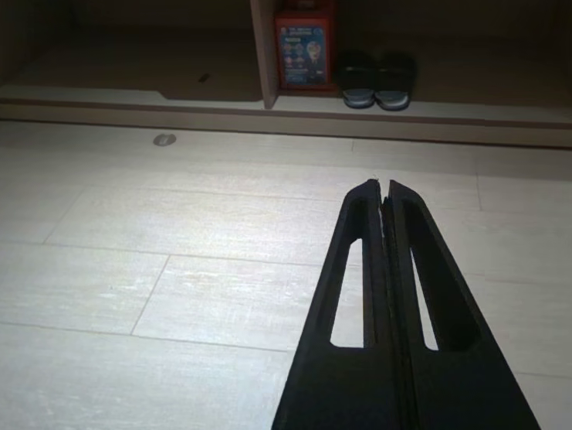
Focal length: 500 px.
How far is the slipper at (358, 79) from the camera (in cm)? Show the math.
Actual span ≈ 10.6 cm
Endpoints: (336, 79), (376, 79)
Apparent span = 376 − 336 = 40 px
Distance from the camera = focal length × actual span / apparent span = 500 × 10.6 / 40 = 132.5 cm
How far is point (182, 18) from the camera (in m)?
1.65
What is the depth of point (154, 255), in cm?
101.7
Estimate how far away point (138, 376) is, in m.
0.82
